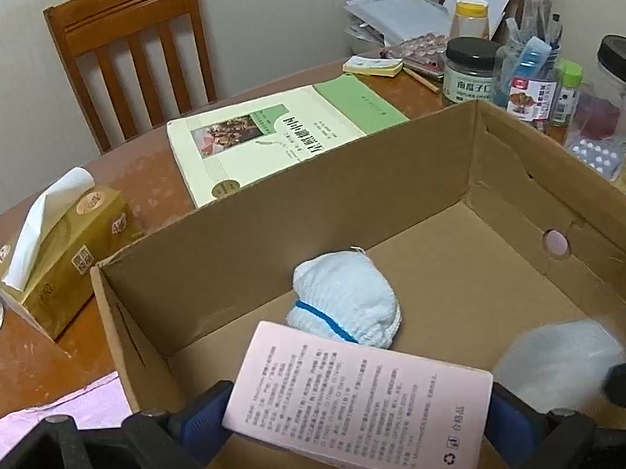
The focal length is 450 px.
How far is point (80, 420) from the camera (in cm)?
24.8
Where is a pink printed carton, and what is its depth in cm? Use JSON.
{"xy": [359, 407], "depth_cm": 11.4}
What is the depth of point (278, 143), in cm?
39.0
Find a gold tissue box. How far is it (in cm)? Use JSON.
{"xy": [67, 252], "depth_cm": 28.2}
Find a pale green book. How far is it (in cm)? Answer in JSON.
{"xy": [275, 138], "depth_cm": 39.7}
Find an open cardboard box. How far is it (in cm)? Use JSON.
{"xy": [306, 180], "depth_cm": 24.9}
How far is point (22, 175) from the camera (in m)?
0.890
